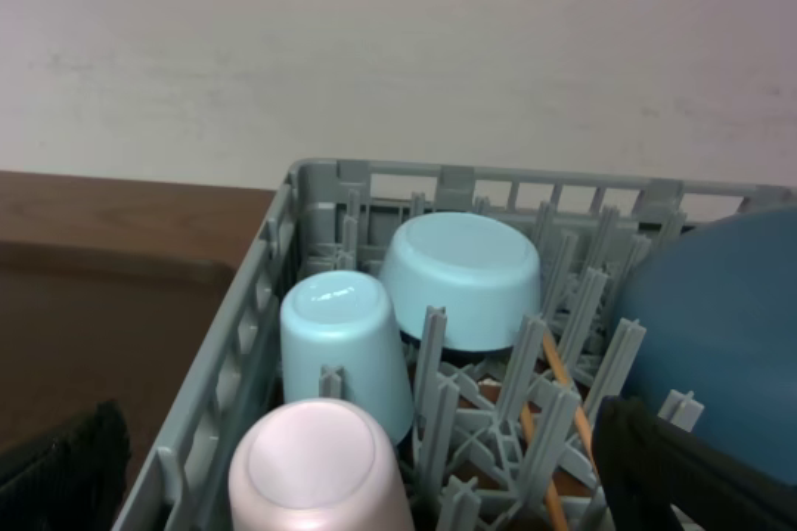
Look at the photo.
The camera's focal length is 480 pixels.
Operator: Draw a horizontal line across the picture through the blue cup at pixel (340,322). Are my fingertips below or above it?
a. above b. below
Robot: b.
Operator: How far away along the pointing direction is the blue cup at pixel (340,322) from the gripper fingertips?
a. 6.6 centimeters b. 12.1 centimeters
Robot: b.
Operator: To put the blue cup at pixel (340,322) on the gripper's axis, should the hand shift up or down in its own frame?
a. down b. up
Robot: a.
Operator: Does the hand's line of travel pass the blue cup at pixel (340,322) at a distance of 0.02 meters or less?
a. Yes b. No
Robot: b.
